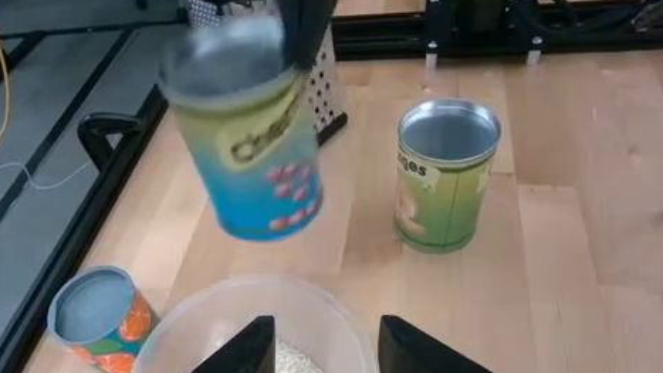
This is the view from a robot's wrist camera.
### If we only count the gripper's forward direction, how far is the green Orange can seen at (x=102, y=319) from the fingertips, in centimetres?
18.8

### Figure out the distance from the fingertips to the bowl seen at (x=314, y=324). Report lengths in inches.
8.5

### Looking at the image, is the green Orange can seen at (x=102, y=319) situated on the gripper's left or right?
left

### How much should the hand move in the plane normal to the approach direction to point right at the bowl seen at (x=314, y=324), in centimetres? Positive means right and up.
(1.1, -10.1)

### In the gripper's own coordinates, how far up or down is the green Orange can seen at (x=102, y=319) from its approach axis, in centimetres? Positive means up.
-9.8

